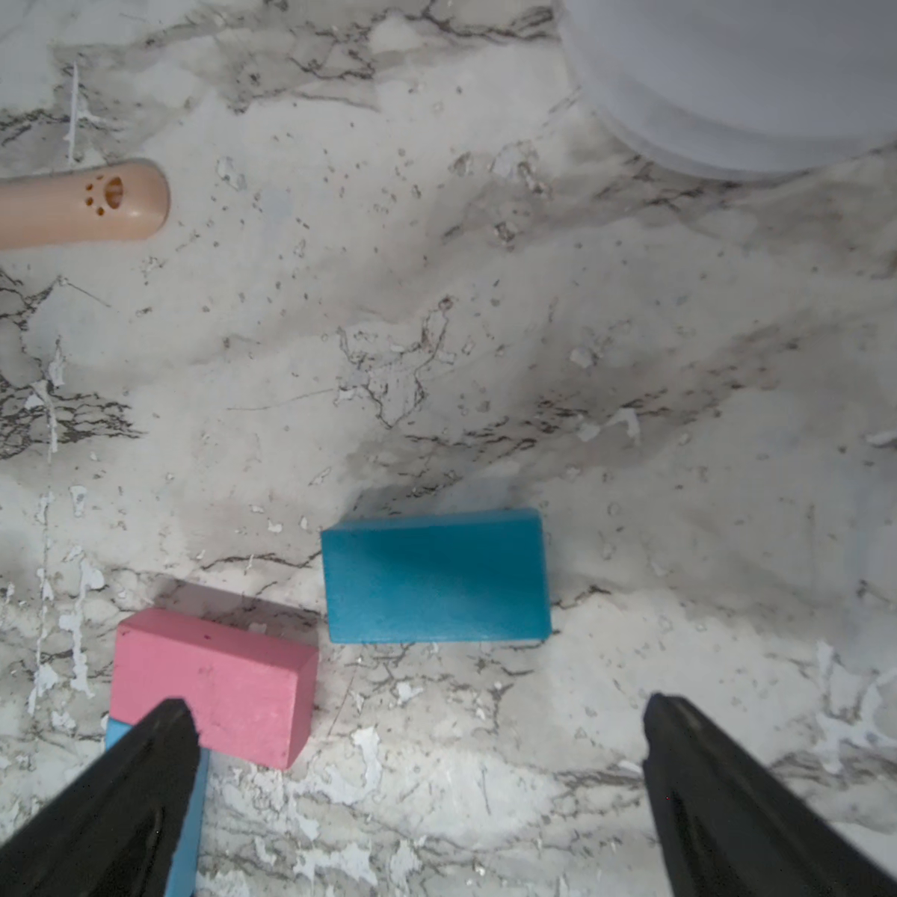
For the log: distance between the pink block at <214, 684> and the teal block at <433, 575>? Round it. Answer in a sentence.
I get 7 centimetres.
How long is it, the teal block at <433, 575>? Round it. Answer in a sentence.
My estimate is 6 centimetres.
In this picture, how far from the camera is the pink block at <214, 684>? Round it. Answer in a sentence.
It's roughly 15 centimetres from the lens.
